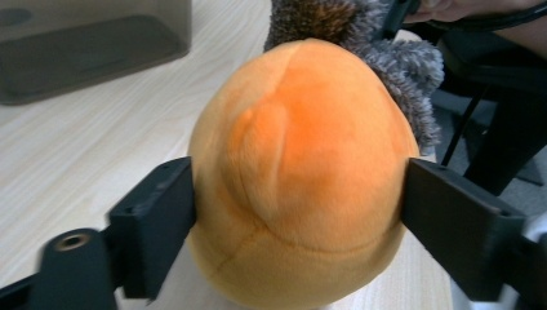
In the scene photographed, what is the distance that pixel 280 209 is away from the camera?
80 mm

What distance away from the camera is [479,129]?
134.4 centimetres

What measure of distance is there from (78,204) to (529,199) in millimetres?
1495

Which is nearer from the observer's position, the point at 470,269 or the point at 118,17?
the point at 470,269

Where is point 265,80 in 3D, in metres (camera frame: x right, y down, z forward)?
(-0.003, -0.024, 0.089)

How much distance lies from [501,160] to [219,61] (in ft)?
1.424

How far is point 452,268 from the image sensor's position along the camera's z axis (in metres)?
0.077

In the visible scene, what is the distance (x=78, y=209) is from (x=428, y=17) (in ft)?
0.966

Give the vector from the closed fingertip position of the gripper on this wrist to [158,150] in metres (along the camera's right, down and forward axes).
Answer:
(-0.107, -0.011, 0.122)

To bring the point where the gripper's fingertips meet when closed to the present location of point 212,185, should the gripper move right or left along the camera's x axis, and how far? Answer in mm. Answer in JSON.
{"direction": "left", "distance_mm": 29}

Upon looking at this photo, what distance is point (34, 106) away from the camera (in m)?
0.251

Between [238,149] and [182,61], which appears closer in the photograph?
[238,149]

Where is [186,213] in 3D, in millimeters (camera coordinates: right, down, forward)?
(-28, 19, 90)

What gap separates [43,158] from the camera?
218mm

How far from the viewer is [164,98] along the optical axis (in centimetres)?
27.8

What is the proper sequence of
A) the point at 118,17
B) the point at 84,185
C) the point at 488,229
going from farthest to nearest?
the point at 118,17, the point at 84,185, the point at 488,229

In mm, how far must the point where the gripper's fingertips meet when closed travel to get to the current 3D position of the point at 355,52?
61

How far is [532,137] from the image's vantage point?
0.375 meters

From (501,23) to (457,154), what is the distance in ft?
3.832

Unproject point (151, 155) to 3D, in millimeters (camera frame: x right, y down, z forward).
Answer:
(-101, 0, 232)

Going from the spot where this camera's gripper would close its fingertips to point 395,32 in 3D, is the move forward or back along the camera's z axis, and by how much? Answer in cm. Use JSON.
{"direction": "forward", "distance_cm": 2.8}

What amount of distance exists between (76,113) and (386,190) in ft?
0.901

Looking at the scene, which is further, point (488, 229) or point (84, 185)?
point (84, 185)

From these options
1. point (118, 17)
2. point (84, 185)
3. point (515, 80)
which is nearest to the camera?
point (84, 185)

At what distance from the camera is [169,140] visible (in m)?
0.245

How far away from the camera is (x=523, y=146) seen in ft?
1.281

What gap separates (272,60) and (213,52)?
0.901 ft
